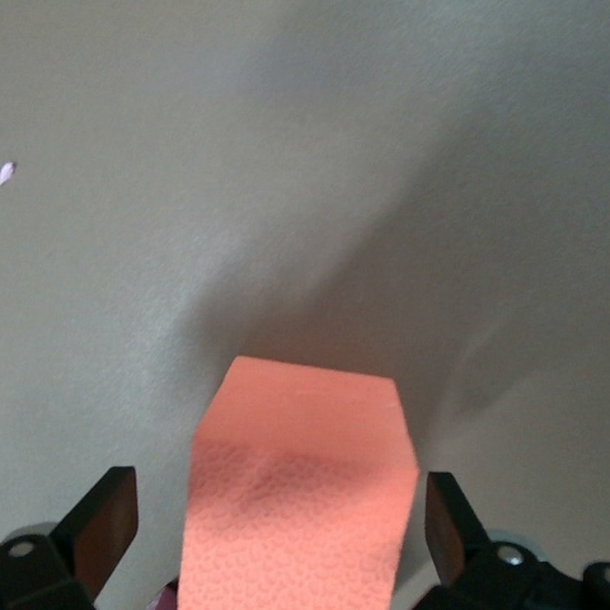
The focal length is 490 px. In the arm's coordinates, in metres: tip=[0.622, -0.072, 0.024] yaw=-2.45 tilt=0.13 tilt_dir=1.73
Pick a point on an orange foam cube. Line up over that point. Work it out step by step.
Orange foam cube: at (299, 497)
Where the gripper would land: (281, 496)
Offset right in the picture: about 0.009 m
Offset up in the picture: about 0.019 m
Picture right, in the arm's axes = (cos(yaw), sin(yaw)) = (cos(-2.45), sin(-2.45)) = (-0.770, -0.638)
Picture up, in the arm's axes = (-sin(yaw), cos(yaw)) = (0.638, -0.770)
Move = offset right * picture right + offset up * picture up = 0.009 * (-0.770, -0.638) + 0.019 * (0.638, -0.770) = (0.005, -0.020) m
Target = tip + move = (0.622, -0.072) + (0.005, -0.020) = (0.627, -0.092) m
Length of the move = sqrt(0.005^2 + (-0.020)^2) = 0.021 m
Lined up before moving (within 0.02 m)? 0.021 >= 0.02, so no
